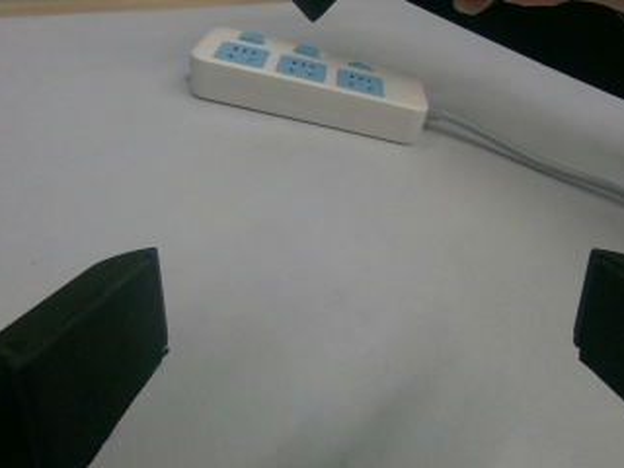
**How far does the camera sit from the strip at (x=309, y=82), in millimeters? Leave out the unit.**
283

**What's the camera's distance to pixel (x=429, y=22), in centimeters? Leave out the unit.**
54.5

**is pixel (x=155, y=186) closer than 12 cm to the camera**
No.

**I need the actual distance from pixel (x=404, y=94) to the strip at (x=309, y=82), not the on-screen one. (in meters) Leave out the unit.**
0.070

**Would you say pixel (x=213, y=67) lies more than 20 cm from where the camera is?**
Yes.

